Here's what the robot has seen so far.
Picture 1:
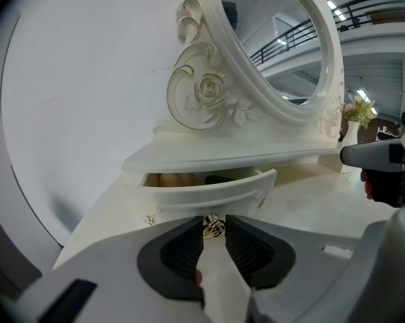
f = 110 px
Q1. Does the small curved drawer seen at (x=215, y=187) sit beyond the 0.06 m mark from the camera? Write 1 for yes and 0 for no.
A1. 1

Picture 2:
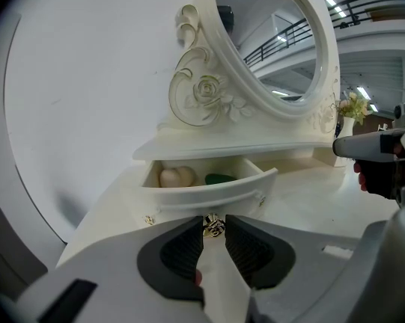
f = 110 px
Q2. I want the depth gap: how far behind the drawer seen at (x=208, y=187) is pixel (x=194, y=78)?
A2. About 0.113 m.

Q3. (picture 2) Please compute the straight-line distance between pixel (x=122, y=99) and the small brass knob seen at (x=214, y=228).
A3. About 0.337 m.

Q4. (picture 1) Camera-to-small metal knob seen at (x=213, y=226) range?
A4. About 0.101 m.

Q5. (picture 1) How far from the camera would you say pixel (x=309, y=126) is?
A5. About 0.264 m.

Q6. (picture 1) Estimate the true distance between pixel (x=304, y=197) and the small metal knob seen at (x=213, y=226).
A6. About 0.218 m.

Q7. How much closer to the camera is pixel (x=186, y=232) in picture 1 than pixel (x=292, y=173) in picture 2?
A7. 0.176 m.

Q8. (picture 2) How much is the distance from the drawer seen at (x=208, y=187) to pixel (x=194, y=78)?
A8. About 0.238 m.

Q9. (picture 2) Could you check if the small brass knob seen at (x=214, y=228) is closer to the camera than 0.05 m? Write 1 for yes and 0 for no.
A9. 0

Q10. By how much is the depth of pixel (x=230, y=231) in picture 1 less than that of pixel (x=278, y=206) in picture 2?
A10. 0.080 m.

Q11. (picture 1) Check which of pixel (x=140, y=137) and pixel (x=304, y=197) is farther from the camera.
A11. Pixel (x=140, y=137).

